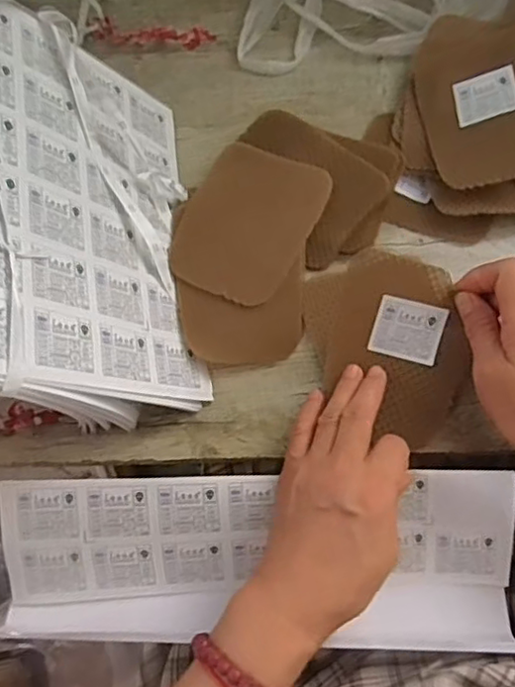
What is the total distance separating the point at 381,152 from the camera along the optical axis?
0.49m

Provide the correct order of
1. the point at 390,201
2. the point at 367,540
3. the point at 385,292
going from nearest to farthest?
the point at 367,540, the point at 385,292, the point at 390,201

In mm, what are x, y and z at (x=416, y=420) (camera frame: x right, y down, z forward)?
(110, 53, 427)

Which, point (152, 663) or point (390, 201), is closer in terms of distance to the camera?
point (152, 663)

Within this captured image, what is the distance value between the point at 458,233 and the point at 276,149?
157 millimetres

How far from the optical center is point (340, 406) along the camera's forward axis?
0.39 metres

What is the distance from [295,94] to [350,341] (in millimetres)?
240

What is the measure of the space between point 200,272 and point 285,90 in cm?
19.5

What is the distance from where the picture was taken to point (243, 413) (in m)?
0.45

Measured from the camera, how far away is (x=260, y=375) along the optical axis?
1.490 feet

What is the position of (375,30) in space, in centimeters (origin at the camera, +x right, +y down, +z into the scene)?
(10.7, -28.1, 56.1)

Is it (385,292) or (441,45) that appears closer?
(385,292)

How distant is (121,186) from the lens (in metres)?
0.45

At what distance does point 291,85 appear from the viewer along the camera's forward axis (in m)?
0.54

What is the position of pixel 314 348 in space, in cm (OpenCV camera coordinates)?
(4.2, 0.4, 45.5)

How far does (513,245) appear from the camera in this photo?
1.553 ft

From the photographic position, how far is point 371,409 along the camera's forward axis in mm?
383

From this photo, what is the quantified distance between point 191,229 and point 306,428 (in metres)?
0.18

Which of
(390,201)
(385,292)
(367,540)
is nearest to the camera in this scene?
(367,540)

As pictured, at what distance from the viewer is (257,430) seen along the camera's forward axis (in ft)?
1.45

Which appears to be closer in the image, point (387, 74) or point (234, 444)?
point (234, 444)

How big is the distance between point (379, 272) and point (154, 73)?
0.29 metres

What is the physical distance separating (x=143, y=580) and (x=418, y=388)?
225 mm
